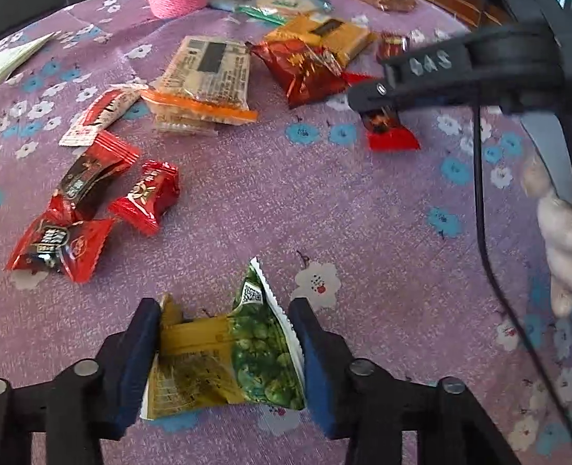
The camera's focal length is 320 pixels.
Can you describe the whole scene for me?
A number of small wrapped snacks and candies lie scattered on a purple cloth with a white and blue flower pattern. Black gripper fingers are at the bottom of the view, around a gold and green packet. Another dark robotic gripper with a cable reaches in from the upper right.

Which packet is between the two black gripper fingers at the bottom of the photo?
The gold and green packet with a picture of green pieces on it is between them.

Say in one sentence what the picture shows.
The picture shows robotic grippers over a flowery purple cloth scattered with small wrapped treats.

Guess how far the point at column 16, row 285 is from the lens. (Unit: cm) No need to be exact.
about 12 cm

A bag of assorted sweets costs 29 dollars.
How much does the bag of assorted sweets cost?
It costs 29 dollars.

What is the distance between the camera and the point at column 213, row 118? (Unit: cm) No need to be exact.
about 18 cm

